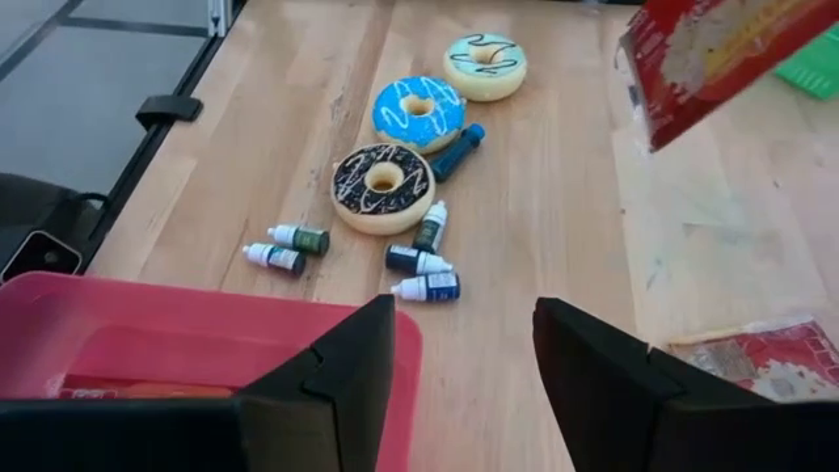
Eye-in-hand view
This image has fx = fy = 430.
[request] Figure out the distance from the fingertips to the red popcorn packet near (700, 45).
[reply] I'd put it at 22.8 cm.
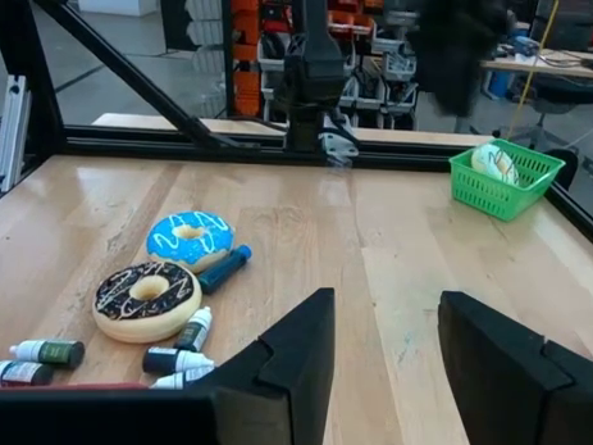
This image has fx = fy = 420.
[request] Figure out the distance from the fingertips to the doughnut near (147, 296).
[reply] I'd put it at 28.6 cm.
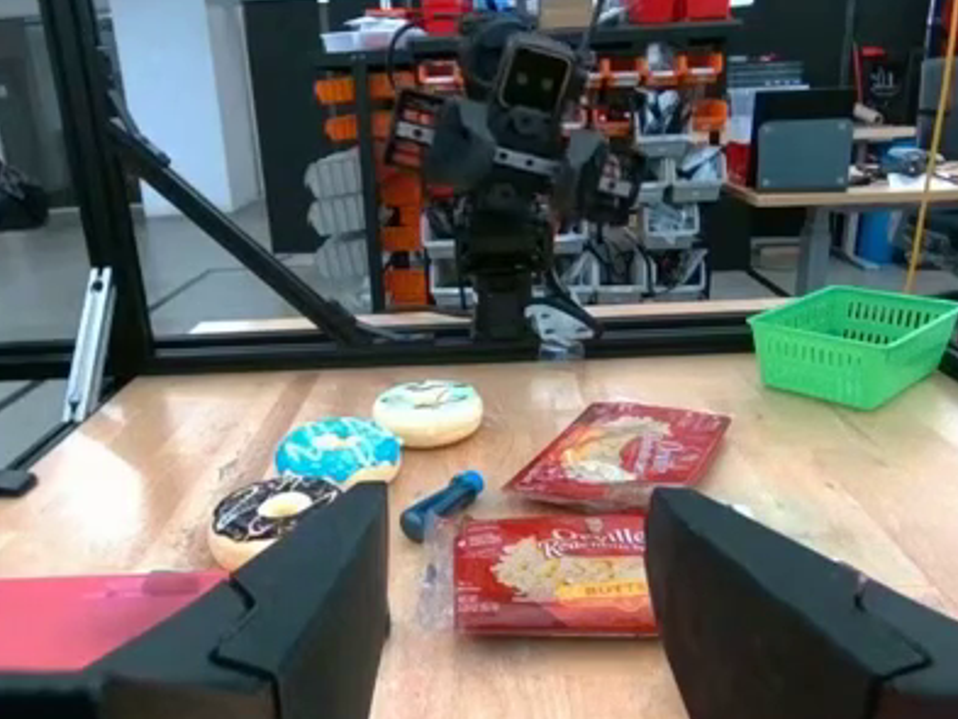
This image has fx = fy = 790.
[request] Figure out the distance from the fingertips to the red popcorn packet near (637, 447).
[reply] I'd put it at 43.3 cm.
